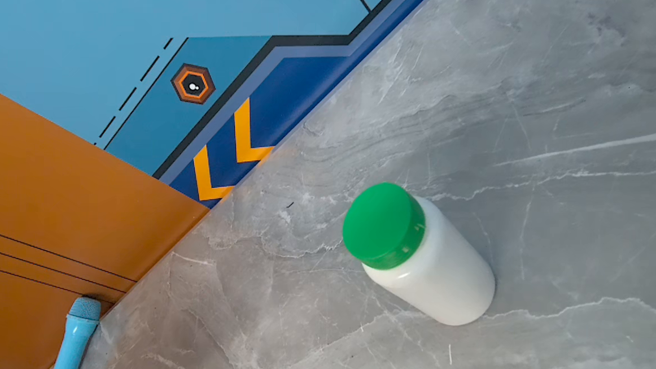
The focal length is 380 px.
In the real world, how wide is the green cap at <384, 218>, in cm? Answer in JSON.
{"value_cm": 4.0}
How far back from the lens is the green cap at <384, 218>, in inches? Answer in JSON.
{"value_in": 7.3}
